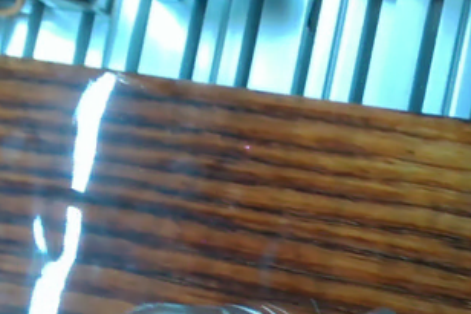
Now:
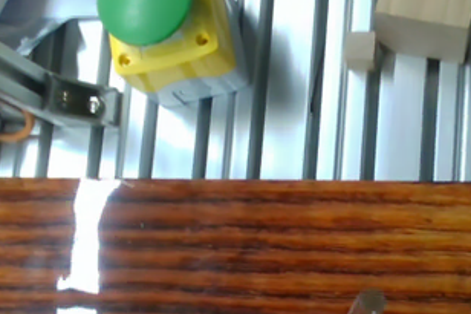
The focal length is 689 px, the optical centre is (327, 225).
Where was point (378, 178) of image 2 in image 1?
[367, 102]
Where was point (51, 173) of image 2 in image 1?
[37, 55]
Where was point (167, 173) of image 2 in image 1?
[154, 70]
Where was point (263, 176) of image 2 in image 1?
[251, 86]
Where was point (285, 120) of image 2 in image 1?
[280, 30]
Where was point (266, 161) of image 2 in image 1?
[256, 70]
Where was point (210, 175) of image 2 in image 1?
[197, 77]
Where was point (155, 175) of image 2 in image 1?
[141, 70]
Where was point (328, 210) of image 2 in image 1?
[312, 129]
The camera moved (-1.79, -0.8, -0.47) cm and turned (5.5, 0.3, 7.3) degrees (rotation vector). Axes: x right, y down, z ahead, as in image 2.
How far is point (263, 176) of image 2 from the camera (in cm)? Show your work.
In image 1: (251, 86)
Lens distortion: small
With the camera's turn undone = (251, 86) rotated by (-5.5, -0.3, -7.3) degrees = (236, 164)
Disparity in x = 236 - 263 = -27 px
Pixels from centre = 236 - 327 = -91 px
Depth = (focal length * move right - pixels from centre * move ahead) / disparity = (689 * (-1.79) - (-91) * (-0.47)) / (-27) = (-1233.31 - 42.77) / (-27) = -1276.08 / (-27) = 47.3 cm
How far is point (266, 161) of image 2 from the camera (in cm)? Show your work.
In image 1: (256, 70)
Lens distortion: small
With the camera's turn undone = (256, 70) rotated by (-5.5, -0.3, -7.3) degrees = (239, 148)
Disparity in x = 239 - 266 = -27 px
Pixels from centre = 239 - 327 = -88 px
Depth = (focal length * move right - pixels from centre * move ahead) / disparity = (689 * (-1.79) - (-88) * (-0.47)) / (-27) = (-1233.31 - 41.36) / (-27) = -1274.67 / (-27) = 47.2 cm
